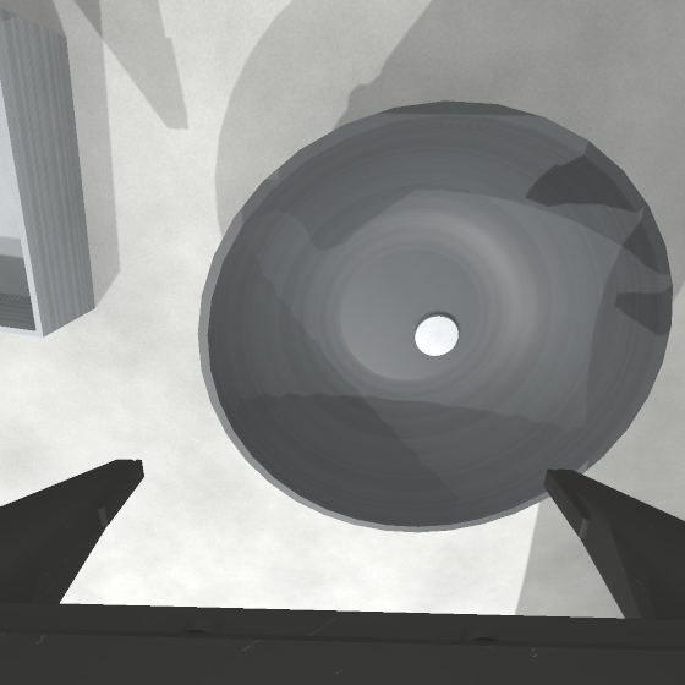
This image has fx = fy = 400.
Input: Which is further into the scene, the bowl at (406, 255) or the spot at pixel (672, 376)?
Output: The spot at pixel (672, 376).
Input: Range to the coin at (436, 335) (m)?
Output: 0.168 m.
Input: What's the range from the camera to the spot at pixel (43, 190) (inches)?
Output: 5.2 in.
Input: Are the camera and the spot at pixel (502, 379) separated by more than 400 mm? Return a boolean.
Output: False
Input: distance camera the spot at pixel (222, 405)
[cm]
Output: 13.6 cm.
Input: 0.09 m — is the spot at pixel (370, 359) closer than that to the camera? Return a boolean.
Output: False
